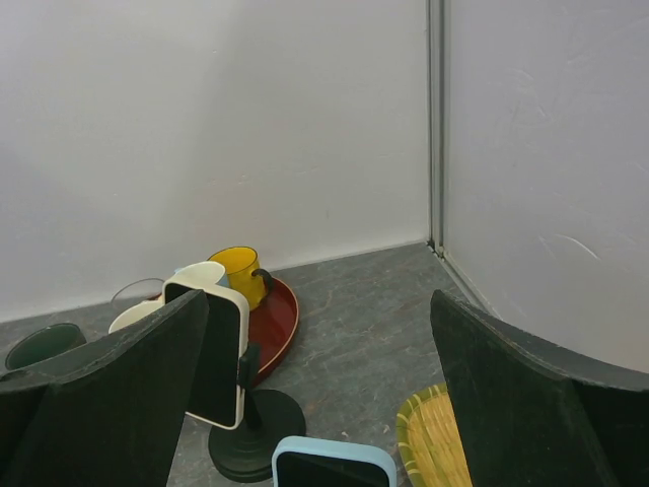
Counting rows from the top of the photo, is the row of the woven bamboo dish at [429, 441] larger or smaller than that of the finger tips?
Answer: The row number is larger for the woven bamboo dish at [429, 441].
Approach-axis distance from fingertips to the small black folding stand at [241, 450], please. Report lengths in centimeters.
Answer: 2.6 cm in the pointing direction.
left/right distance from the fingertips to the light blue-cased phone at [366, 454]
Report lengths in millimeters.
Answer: Something like 27 mm right.
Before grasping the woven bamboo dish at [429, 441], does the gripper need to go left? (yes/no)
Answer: No
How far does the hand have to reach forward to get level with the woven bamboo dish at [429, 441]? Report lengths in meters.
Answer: 0.027 m more.
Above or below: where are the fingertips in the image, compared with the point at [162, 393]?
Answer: The fingertips appear above the point at [162, 393] in the image.
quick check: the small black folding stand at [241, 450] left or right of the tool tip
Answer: Left, that's it.
